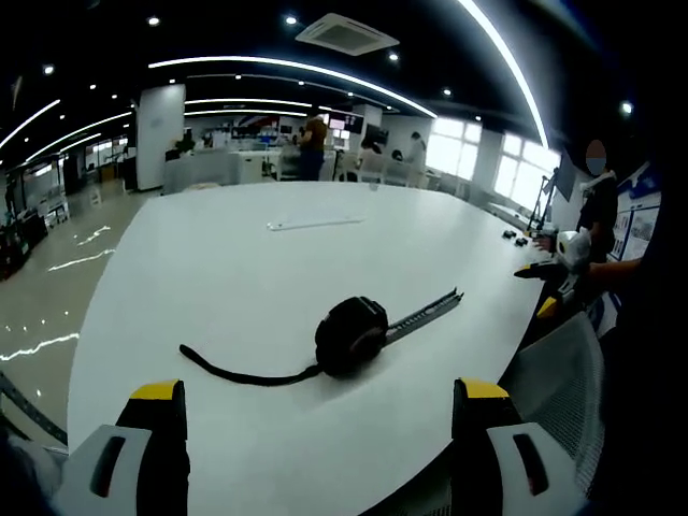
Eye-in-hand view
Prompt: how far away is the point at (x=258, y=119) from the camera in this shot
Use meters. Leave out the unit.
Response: 5.104

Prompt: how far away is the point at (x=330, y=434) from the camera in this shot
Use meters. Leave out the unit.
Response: 0.191

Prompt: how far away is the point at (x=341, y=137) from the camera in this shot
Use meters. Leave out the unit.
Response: 3.606

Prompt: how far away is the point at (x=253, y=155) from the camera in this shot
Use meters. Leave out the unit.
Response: 2.787

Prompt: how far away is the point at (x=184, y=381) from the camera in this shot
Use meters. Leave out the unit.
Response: 0.208

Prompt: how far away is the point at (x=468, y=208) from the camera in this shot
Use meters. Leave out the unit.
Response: 1.477

